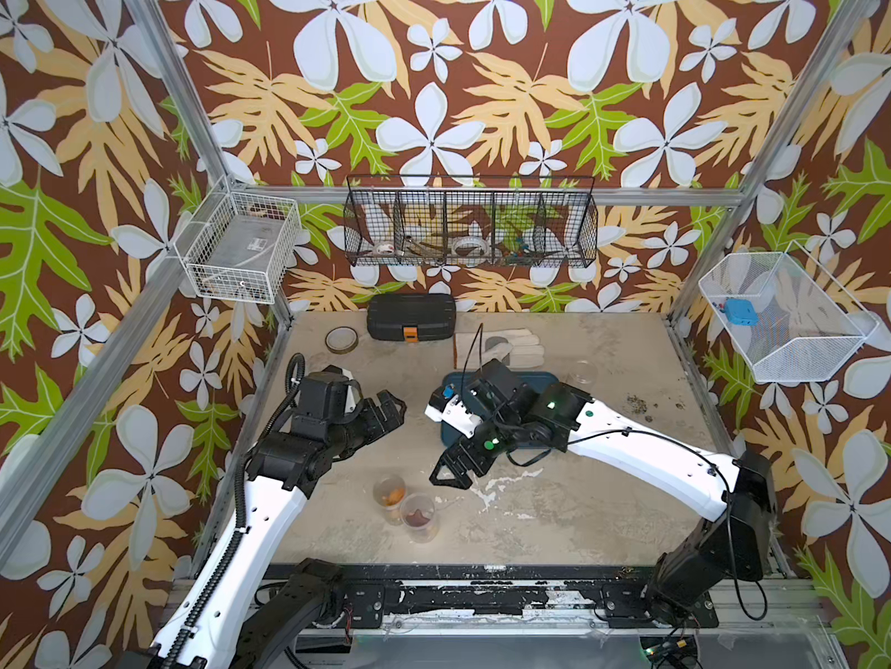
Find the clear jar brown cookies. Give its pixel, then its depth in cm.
(420, 517), 79.4 cm
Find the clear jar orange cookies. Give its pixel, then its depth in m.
(390, 493), 0.825 m
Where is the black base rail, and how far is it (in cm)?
(601, 595), 77.0 cm
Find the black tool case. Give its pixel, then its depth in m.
(415, 317), 1.151 m
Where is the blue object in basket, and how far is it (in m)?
(740, 312), 0.877 m
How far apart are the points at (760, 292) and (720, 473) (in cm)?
67.1
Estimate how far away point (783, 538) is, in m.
0.866
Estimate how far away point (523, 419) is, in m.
0.548
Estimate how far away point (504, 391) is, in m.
0.567
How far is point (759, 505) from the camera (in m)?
0.477
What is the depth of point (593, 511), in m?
0.875
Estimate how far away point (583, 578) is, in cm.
79.3
